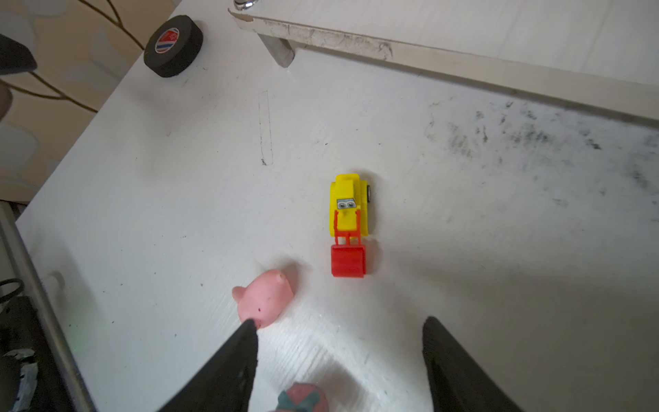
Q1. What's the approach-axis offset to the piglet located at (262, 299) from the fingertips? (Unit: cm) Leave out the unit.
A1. 5.9

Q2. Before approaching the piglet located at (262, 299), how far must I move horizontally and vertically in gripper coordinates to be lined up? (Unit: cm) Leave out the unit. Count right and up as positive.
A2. (-5.4, -4.7)

